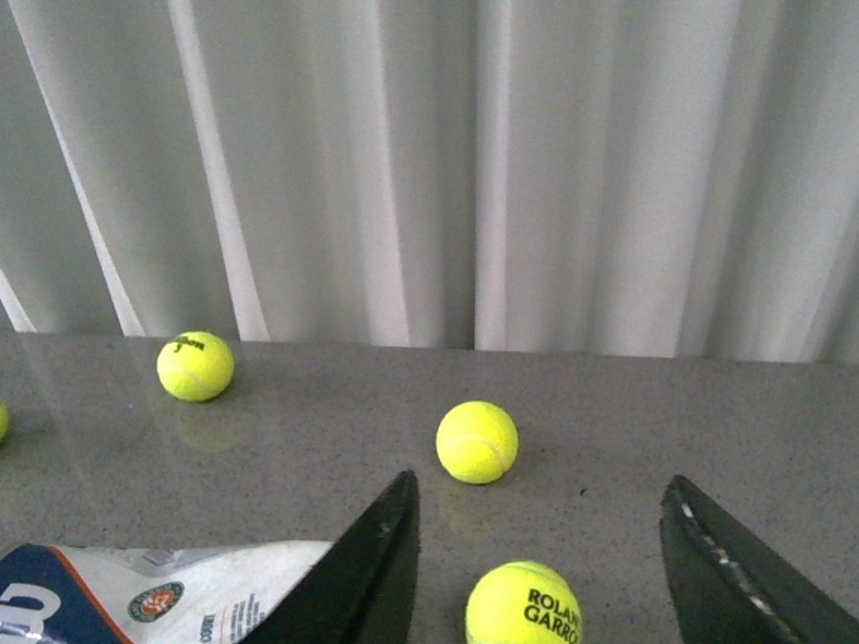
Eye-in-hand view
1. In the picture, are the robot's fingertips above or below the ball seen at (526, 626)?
above
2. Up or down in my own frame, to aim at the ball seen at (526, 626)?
down
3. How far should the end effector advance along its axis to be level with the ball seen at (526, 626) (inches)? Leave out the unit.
5.2
